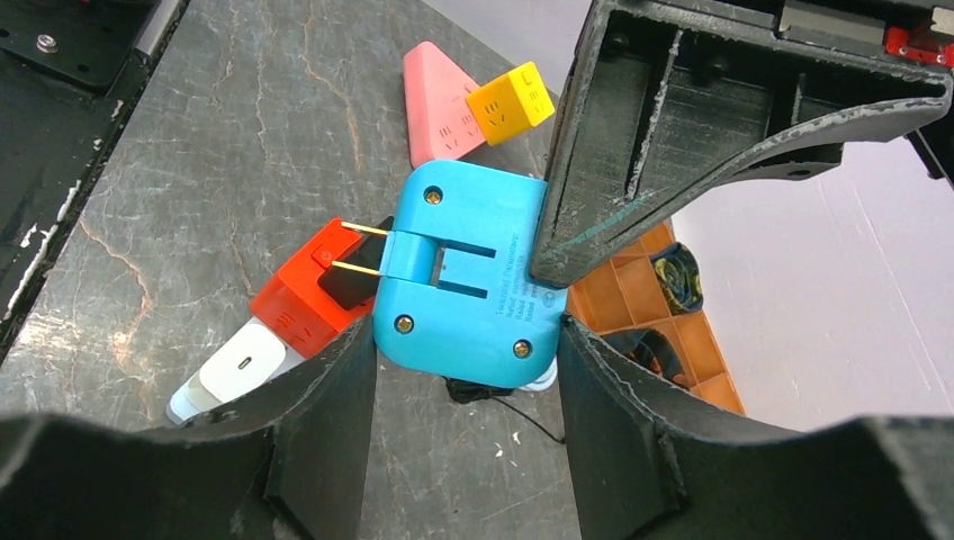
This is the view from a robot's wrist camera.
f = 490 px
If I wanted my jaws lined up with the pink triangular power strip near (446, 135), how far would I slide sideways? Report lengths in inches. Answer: Left by 1.0 inches
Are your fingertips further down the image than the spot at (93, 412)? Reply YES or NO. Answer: NO
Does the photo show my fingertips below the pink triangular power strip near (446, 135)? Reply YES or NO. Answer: YES
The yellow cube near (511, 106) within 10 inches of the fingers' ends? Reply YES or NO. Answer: NO
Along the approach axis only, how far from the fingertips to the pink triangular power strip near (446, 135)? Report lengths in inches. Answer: 12.7 inches
